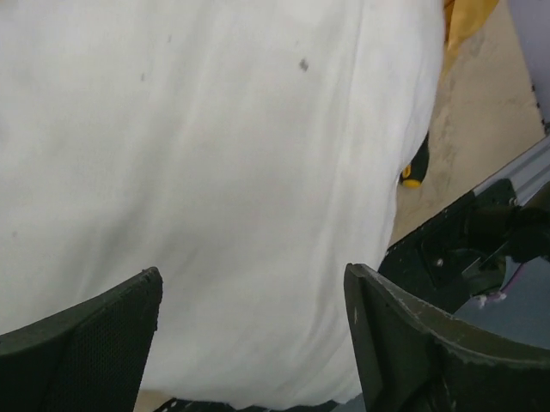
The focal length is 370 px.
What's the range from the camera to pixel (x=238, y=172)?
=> Approx. 21.1 cm
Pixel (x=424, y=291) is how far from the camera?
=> Approx. 45.3 cm
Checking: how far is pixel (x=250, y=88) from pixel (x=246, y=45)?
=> Approx. 2.4 cm
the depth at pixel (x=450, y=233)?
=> Approx. 46.8 cm
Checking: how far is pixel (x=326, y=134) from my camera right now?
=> Approx. 23.5 cm
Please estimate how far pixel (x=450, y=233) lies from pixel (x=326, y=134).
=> Approx. 31.2 cm
